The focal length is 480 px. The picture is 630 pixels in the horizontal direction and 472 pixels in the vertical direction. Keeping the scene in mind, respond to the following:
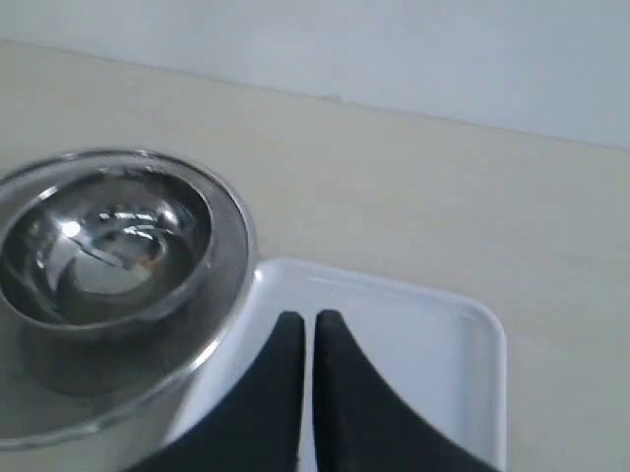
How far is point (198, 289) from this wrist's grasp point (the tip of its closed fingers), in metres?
0.205

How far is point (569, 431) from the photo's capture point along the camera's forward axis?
12.31 inches

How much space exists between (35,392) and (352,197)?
0.295 meters

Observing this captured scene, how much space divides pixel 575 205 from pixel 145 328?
39.2cm

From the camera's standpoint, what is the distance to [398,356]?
34.7 cm

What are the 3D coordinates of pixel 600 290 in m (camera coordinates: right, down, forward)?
(0.229, 0.060, 0.390)

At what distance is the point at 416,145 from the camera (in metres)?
0.524

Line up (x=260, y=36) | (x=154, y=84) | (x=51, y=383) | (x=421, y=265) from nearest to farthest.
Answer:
(x=51, y=383), (x=421, y=265), (x=260, y=36), (x=154, y=84)

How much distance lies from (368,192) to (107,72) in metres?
0.368

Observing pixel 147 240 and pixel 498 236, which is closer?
pixel 147 240

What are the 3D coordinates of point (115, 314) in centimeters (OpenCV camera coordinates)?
(-12.8, 6.4, 31.5)

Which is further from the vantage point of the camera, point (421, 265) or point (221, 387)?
point (421, 265)

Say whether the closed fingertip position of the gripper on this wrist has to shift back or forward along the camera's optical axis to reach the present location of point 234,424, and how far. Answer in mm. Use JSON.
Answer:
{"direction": "back", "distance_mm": 51}

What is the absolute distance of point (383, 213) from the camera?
452 millimetres

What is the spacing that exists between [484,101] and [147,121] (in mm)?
364

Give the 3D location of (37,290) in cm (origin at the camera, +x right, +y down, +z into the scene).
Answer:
(-17.8, 4.9, 31.6)

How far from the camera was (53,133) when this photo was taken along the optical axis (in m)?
0.504

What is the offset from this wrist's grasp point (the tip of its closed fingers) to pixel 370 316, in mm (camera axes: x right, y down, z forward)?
(44, 45, 250)

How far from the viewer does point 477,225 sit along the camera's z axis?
17.36 inches

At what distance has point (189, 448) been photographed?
0.205 ft

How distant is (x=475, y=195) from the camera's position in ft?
1.539

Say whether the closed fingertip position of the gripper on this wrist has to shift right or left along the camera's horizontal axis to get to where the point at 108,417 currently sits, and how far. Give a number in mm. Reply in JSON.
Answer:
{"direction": "left", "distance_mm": 98}

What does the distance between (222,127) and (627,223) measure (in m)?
0.405

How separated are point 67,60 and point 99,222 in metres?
0.374

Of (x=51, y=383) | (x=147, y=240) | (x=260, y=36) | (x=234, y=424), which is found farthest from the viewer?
(x=260, y=36)

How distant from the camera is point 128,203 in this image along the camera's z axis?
35.4 cm

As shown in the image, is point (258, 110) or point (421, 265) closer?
point (421, 265)
